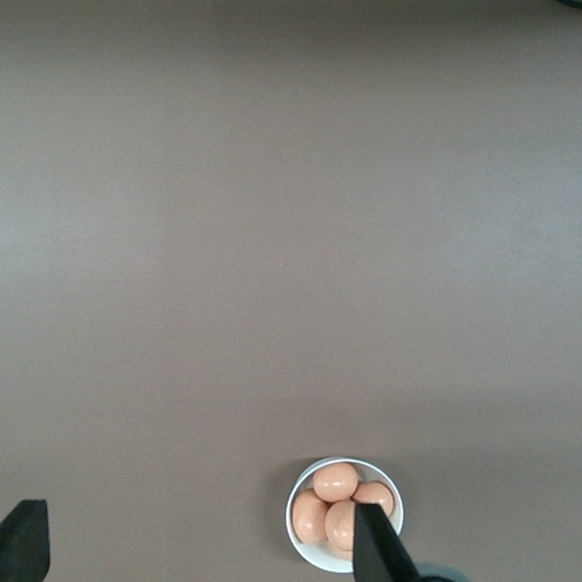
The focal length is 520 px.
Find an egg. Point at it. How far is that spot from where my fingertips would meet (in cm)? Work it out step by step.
Where the fingertips would meet: pixel (205, 514), depth ≈ 16.4 cm
Egg: pixel (336, 480), depth ≈ 51.9 cm
Forward = object depth - fingertip depth = 51.9 - 16.4 = 35.5 cm
Right of the fingertips ≈ 10.7 cm
Down from the fingertips ≈ 9.6 cm
Straight-line distance = √(forward² + right² + down²) = √(35.5² + 10.7² + 9.6²) = 38.3 cm
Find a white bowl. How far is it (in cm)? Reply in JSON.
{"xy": [315, 554], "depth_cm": 52.9}
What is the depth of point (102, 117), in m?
0.540
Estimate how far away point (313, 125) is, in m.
0.540
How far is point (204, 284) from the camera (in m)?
0.551
